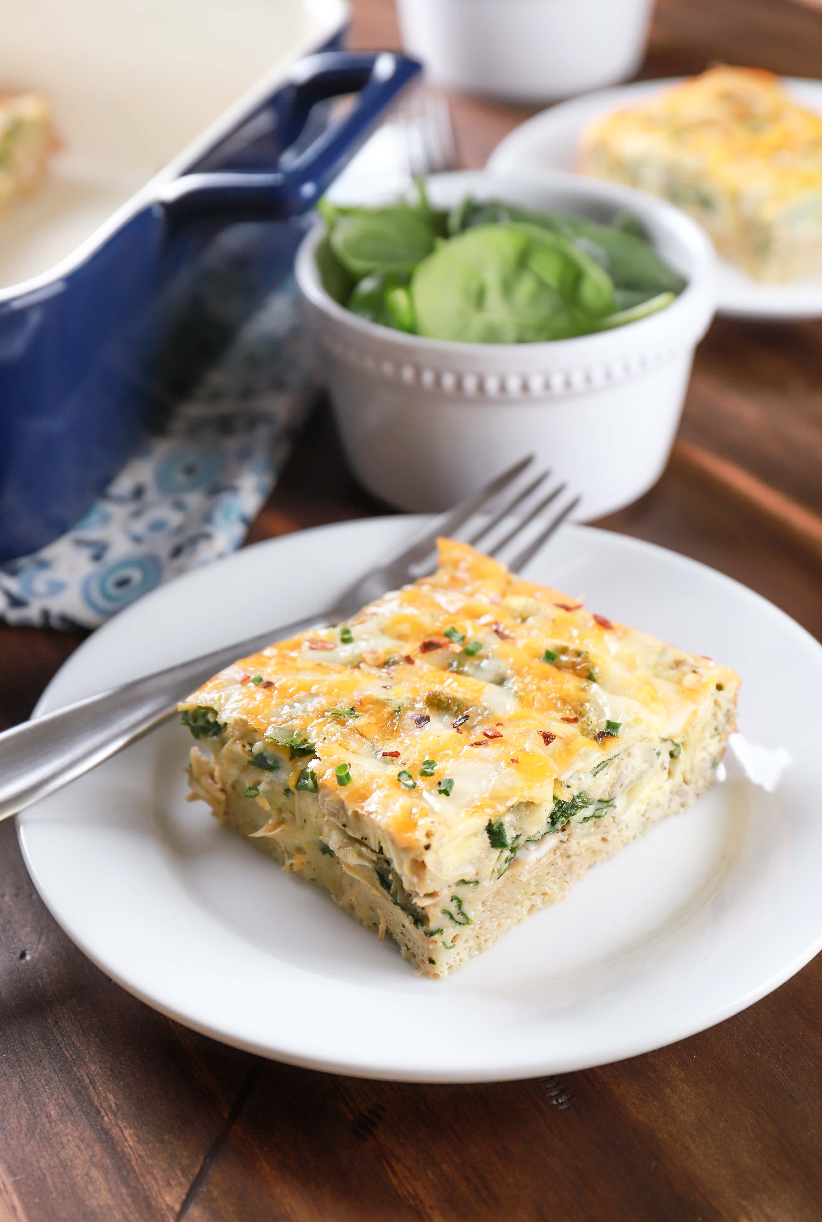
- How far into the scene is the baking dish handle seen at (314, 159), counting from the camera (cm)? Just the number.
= 40.2
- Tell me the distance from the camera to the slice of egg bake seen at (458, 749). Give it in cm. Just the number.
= 31.5
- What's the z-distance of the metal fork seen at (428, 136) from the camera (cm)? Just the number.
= 56.4
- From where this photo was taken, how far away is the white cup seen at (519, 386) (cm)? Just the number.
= 39.3
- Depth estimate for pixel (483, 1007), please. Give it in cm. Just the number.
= 30.4
